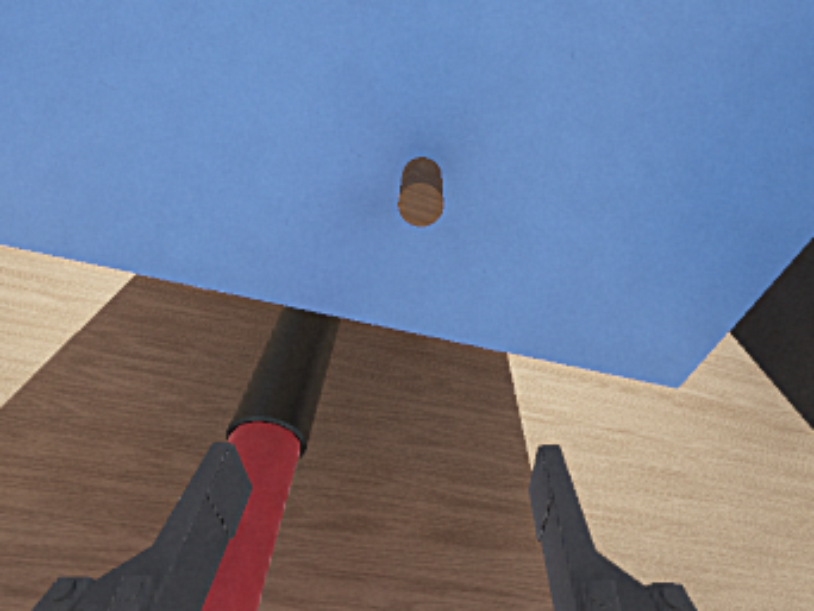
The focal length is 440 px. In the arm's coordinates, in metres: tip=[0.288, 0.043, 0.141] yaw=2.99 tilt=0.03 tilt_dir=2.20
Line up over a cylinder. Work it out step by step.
Cylinder: at (420, 191)
Spot straight below the gripper: (410, 208)
Error right in the picture: about 0.007 m
Error up in the picture: about 0.011 m
Picture right, in the arm's axes = (cos(yaw), sin(yaw)) = (cos(2.99), sin(2.99)) = (-0.989, 0.151)
Picture up, in the arm's axes = (-sin(yaw), cos(yaw)) = (-0.151, -0.989)
Move = error right * picture right + error up * picture up = 0.007 * (-0.989, 0.151) + 0.011 * (-0.151, -0.989) = (-0.009, -0.010) m
New position = tip + move = (0.288, 0.043) + (-0.009, -0.010) = (0.279, 0.033) m
Length of the move = sqrt((-0.009)^2 + (-0.010)^2) = 0.013 m
Lined up before the move (within 0.02 m)? 0.013 < 0.02, so yes
